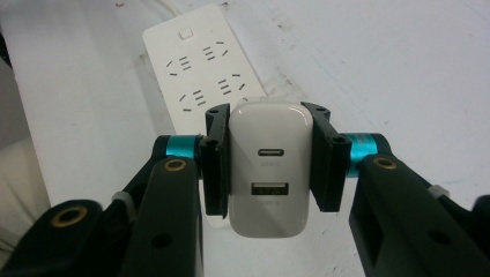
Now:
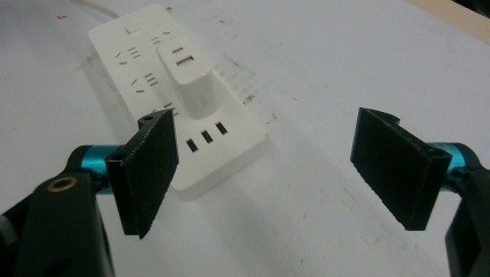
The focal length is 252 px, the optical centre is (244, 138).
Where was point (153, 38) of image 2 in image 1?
[205, 48]
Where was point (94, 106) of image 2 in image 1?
[142, 111]
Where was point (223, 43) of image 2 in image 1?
[278, 54]
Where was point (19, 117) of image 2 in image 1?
[77, 112]
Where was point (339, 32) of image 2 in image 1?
[415, 55]
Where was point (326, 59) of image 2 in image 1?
[392, 89]
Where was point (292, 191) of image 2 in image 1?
[326, 239]
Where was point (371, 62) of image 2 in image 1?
[447, 100]
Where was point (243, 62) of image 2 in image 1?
[296, 81]
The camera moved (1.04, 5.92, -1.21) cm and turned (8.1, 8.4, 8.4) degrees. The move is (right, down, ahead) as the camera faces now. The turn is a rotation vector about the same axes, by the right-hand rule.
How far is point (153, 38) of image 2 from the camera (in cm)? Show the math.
Same point in image 1: (205, 48)
Lens distortion: small
Corrected for the turn = (205, 48) rotated by (-8.1, -8.4, -8.4) degrees = (158, 93)
Shift in y = 93 - 38 = 55 px
Pixels from centre = 93 - 138 = -45 px
Depth = (focal length · move down - pixels from centre · move ahead) / shift = (252 · 5.92 - (-45) · (-1.21)) / 55 = (1491.84 - 54.45) / 55 = 1437.39 / 55 = 26.1 cm
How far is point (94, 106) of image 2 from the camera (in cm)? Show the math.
Same point in image 1: (142, 111)
Lens distortion: small
Corrected for the turn = (142, 111) rotated by (-8.1, -8.4, -8.4) degrees = (96, 165)
Shift in y = 165 - 106 = 59 px
Pixels from centre = 165 - 138 = 27 px
Depth = (focal length · move down - pixels from centre · move ahead) / shift = (252 · 5.92 - 27 · (-1.21)) / 59 = (1491.84 - (-32.67)) / 59 = 1524.51 / 59 = 25.8 cm
